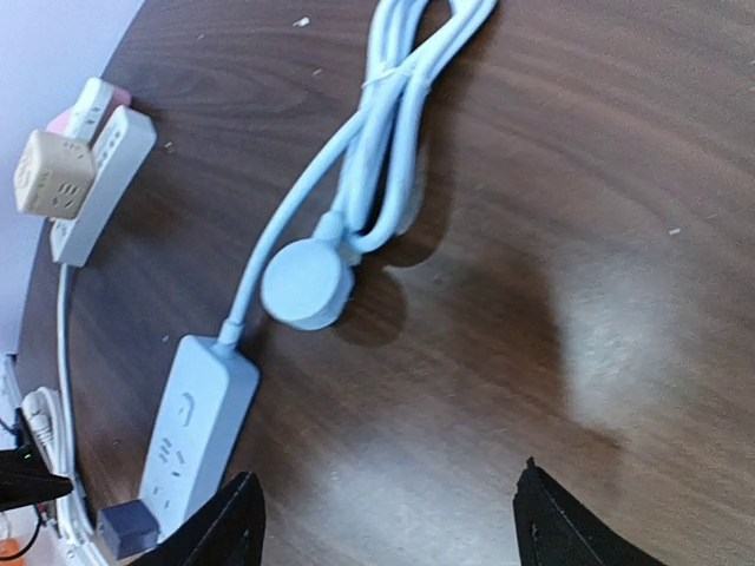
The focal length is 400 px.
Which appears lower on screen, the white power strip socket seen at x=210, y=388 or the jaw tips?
The jaw tips
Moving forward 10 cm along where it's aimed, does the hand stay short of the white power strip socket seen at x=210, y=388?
No
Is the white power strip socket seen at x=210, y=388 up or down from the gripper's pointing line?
Down
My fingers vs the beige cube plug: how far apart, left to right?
Left by 26.0 cm
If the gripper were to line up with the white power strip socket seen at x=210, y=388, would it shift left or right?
Left
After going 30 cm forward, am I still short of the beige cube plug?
No
